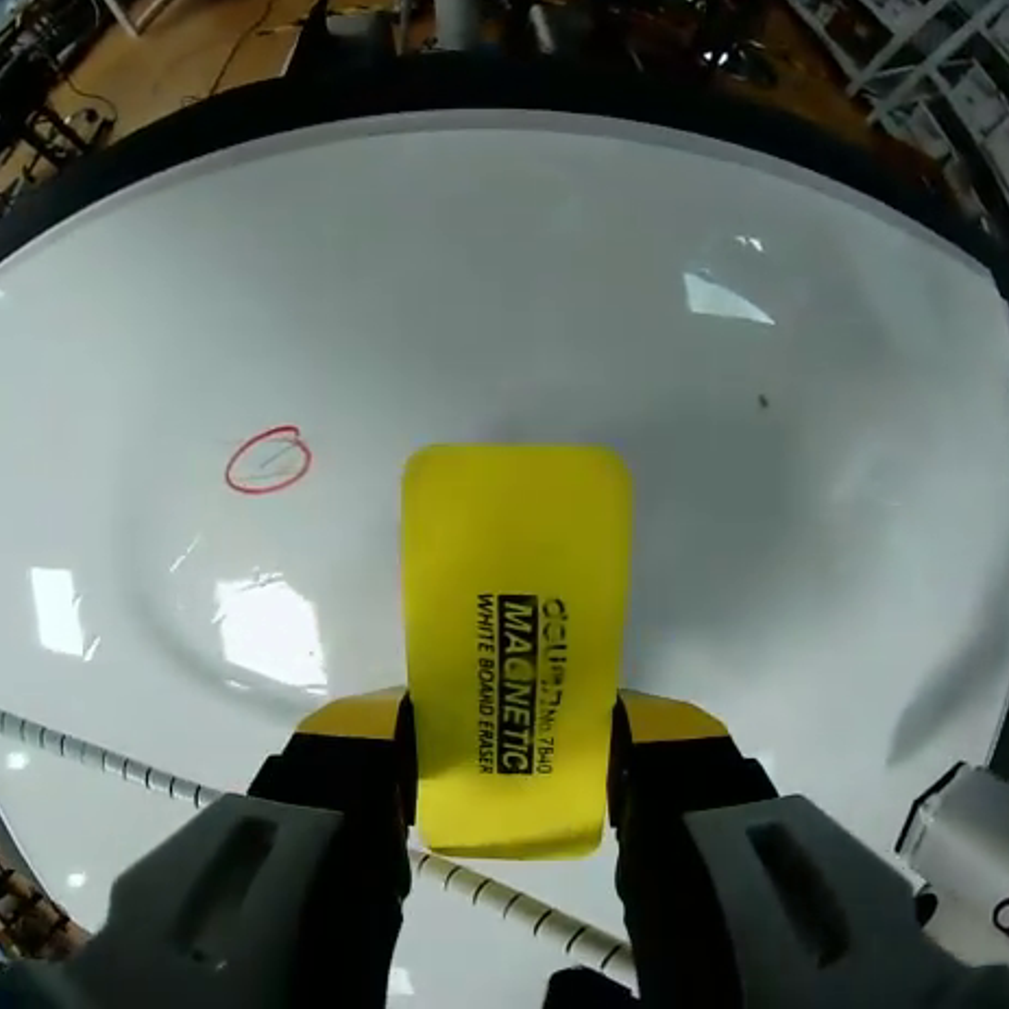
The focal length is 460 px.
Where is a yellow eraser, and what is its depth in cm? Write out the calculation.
Pixel: (517, 530)
Edges: (408, 651), (620, 651)
Apparent span = 620 - 408 = 212 px
Actual span ~ 4.7 cm
Distance = focal length * actual span / apparent span = 460 * 4.7 / 212 = 10.2 cm
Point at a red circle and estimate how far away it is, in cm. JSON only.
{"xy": [286, 432], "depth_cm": 14.5}
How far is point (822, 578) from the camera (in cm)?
15.9
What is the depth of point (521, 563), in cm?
9.4
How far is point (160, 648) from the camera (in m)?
0.140
